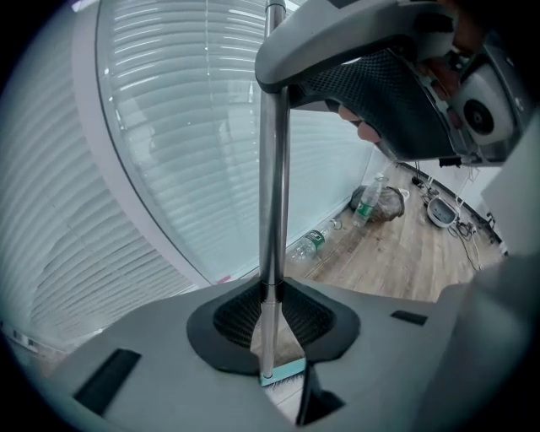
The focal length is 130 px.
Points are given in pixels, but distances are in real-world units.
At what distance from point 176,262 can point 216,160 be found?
24.0 cm

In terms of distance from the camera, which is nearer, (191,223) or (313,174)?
(191,223)

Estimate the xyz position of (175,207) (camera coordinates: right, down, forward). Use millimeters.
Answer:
(-178, -16, 205)

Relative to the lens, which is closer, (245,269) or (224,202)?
(224,202)

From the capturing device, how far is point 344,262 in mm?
529

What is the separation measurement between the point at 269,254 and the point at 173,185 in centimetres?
20.4

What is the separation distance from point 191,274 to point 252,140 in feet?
1.17

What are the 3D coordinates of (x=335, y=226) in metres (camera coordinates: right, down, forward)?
(0.345, 0.055, 0.642)

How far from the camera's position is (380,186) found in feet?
1.72

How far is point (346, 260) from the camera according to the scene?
0.54 meters

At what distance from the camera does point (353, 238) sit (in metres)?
0.63

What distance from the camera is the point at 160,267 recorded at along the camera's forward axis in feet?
0.77

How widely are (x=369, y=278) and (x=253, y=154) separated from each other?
0.67 m

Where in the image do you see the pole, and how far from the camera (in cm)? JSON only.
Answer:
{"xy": [272, 170], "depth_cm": 7.9}

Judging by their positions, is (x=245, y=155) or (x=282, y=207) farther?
(x=245, y=155)

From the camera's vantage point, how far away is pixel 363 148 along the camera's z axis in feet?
1.86

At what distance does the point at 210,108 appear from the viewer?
0.492ft

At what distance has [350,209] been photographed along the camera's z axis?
808 mm
